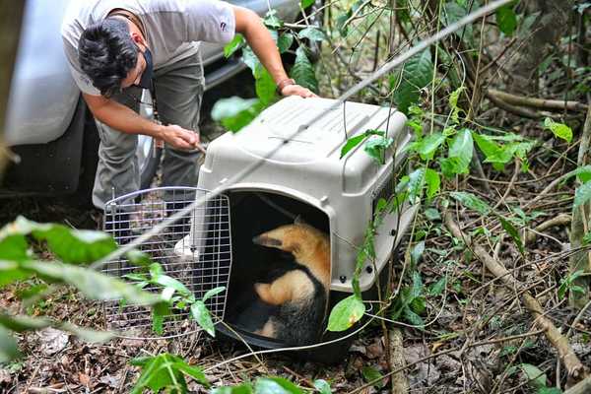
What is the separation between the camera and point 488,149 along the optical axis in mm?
2105

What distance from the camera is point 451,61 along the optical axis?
9.23 feet

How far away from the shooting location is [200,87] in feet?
11.4

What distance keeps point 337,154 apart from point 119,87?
918 mm

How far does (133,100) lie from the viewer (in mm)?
3123

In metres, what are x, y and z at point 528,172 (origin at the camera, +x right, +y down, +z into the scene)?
(1.25, -0.13, 3.77)

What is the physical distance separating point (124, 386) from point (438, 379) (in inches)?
44.5

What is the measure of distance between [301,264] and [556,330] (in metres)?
0.94

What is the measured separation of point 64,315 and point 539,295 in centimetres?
191

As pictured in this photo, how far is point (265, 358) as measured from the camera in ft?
8.76

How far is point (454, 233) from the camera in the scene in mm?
3168

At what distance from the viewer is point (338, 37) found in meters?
4.69

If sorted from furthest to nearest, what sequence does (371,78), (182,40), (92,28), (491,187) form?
(491,187)
(182,40)
(92,28)
(371,78)

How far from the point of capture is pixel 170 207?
3.45 meters

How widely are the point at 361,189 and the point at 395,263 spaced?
0.71m

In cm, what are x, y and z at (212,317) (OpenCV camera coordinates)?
(-31, 45, 263)

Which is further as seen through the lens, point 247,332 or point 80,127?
point 80,127

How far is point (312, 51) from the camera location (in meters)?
4.04

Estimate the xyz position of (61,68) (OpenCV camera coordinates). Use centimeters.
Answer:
(-98, -54, 295)

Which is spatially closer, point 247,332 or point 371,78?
point 371,78

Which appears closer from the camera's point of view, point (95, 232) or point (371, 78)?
point (95, 232)

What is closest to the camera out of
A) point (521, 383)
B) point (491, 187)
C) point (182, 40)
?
point (521, 383)

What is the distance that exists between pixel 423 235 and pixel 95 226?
1644 millimetres
